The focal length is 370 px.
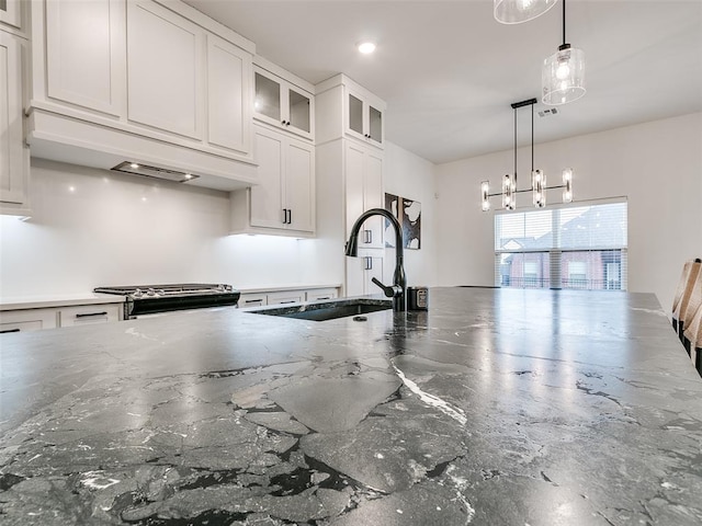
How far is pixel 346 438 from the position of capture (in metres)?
0.35

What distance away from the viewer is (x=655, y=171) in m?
4.48

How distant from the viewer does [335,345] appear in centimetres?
76

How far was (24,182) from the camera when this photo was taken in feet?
6.65

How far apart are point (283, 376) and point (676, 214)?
5463mm

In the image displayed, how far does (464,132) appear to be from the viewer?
4.81 meters

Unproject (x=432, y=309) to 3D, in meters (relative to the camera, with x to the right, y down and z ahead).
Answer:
(0.30, 0.17, 1.37)

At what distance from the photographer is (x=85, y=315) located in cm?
206

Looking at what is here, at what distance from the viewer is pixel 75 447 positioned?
0.34 m

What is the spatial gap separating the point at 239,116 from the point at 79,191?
124cm

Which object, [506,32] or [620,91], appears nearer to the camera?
[506,32]

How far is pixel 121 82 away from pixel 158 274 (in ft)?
4.49

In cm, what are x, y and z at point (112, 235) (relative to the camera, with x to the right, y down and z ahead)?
(-172, -20, 270)

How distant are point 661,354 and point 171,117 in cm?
278

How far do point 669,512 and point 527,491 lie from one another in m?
0.08

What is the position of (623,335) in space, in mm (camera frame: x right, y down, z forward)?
(623, 167, 856)

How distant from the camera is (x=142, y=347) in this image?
752 millimetres

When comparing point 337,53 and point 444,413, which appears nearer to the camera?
point 444,413

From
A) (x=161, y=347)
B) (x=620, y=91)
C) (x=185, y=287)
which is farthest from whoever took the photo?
(x=620, y=91)

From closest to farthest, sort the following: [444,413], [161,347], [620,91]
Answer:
[444,413], [161,347], [620,91]

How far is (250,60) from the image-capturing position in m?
3.01

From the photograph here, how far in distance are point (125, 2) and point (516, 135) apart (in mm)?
4388

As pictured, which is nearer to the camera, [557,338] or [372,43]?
[557,338]
